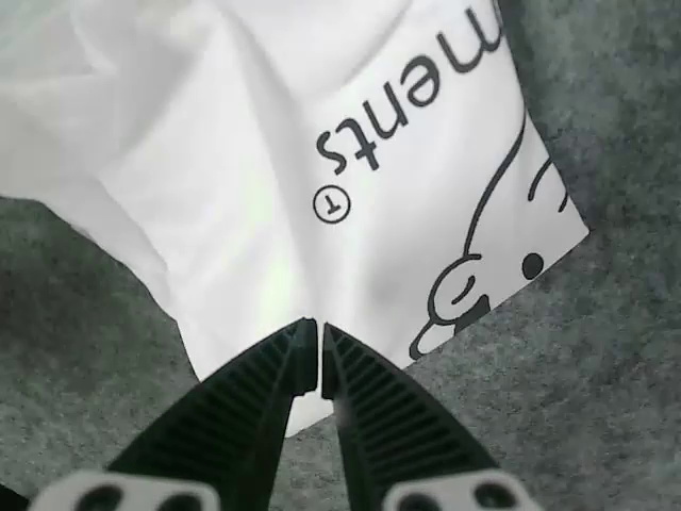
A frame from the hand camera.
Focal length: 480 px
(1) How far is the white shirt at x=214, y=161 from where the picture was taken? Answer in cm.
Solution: About 16.9 cm from the camera.
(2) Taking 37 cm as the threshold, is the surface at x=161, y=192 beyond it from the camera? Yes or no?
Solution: No.
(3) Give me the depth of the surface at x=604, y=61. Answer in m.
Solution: 0.153 m or so.
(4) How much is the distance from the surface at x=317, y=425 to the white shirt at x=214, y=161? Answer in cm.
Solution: Roughly 12.7 cm in a straight line.
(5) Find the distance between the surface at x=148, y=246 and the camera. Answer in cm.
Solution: About 18.3 cm from the camera.
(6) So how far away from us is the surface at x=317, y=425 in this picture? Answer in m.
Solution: Roughly 0.221 m.
